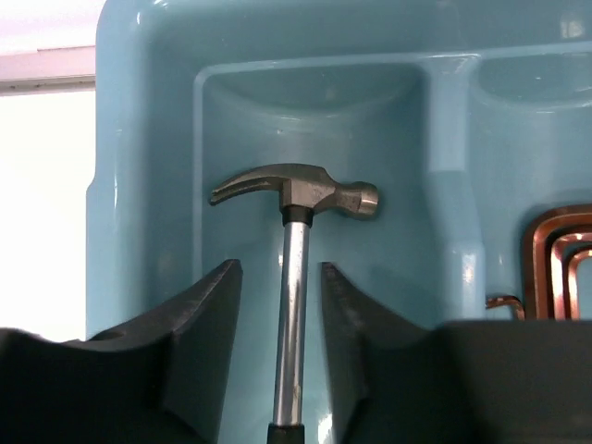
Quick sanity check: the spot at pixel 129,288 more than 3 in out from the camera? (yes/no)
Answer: yes
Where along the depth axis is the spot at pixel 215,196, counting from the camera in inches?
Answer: 6.5 in
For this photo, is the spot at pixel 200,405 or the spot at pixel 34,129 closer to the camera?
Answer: the spot at pixel 200,405
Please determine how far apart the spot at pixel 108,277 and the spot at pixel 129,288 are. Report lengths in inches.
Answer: 0.3 in
